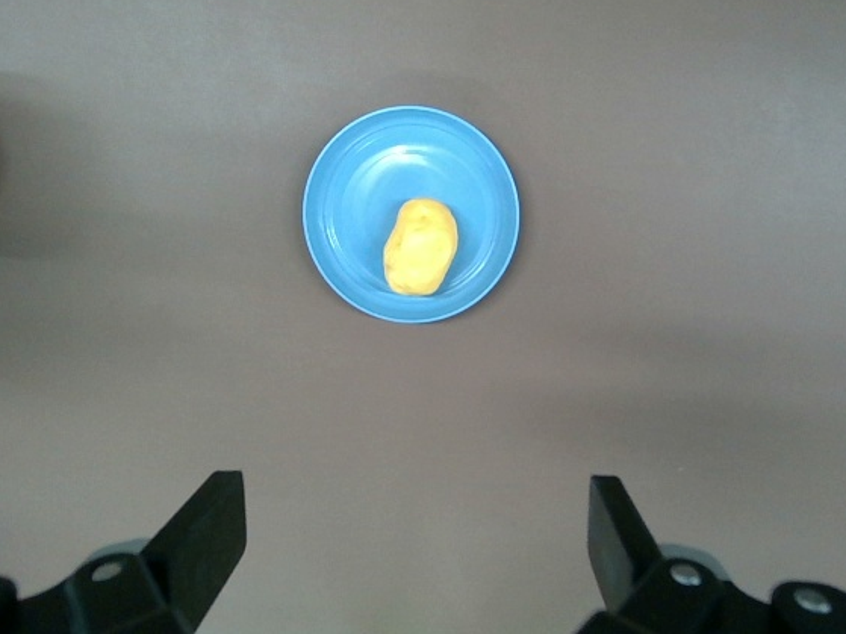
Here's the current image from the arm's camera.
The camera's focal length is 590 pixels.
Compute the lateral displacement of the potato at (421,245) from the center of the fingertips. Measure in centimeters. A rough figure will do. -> 2 to the left
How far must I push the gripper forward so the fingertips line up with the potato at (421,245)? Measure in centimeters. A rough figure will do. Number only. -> 35
